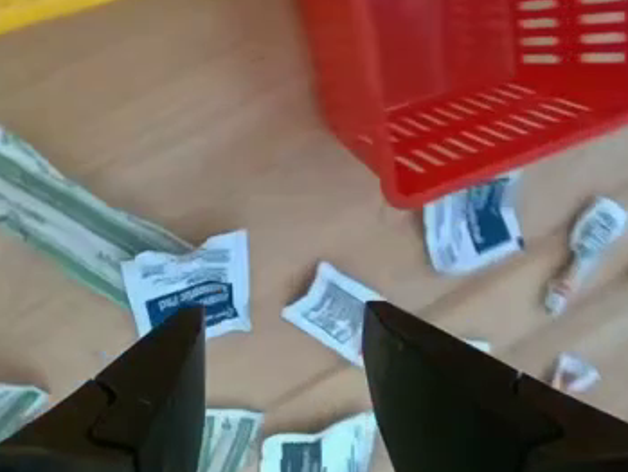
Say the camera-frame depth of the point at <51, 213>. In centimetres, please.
18.4 cm.
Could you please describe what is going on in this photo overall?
A dark two-fingered gripper is held above a light brown surface scattered with small packets and wrappers, mostly white, blue and green. A red plastic container with slots in it stands at the upper right, and a bit of something yellow shows in the top left corner.
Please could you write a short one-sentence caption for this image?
A gripper hovers over scattered packets beside a red plastic basket.
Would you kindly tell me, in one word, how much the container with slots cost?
Unknown
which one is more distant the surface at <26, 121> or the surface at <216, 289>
The surface at <216, 289>.
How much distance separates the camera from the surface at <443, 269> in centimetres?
27.2 cm.
